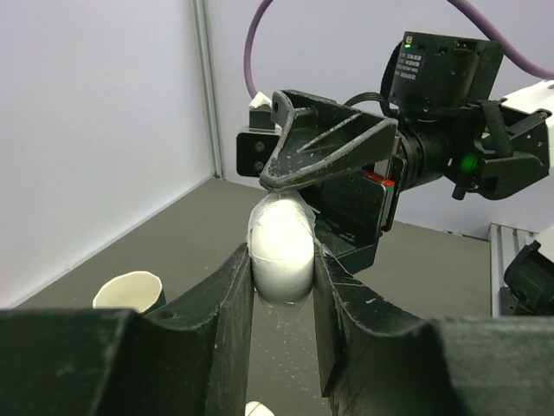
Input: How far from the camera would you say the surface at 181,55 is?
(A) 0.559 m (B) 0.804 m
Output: B
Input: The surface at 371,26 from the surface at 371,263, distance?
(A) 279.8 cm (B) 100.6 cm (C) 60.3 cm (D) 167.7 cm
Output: C
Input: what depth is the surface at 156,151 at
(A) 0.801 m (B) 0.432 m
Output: A
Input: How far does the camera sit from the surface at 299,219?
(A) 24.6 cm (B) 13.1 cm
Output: B
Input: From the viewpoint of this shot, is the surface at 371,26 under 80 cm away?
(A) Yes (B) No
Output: A
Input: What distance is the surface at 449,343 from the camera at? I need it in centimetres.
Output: 3.1 cm
